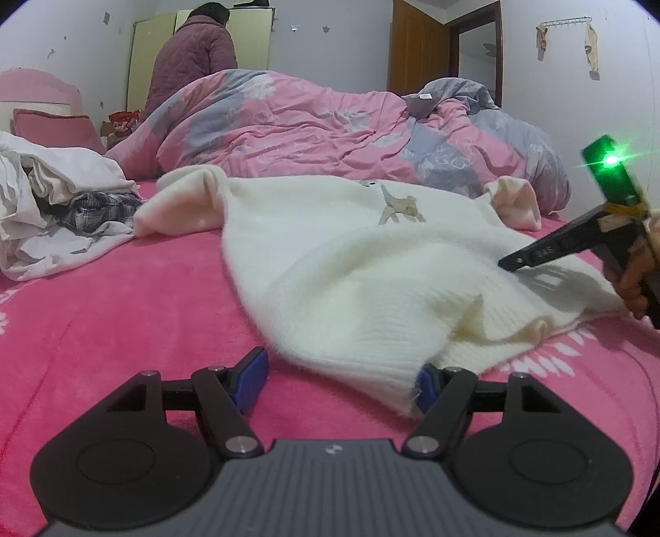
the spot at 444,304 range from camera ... 6.3 inches
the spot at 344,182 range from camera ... 17.8 inches
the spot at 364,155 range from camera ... 25.4 inches
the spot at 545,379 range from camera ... 5.6 inches
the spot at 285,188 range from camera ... 16.4 inches
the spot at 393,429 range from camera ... 4.6 inches
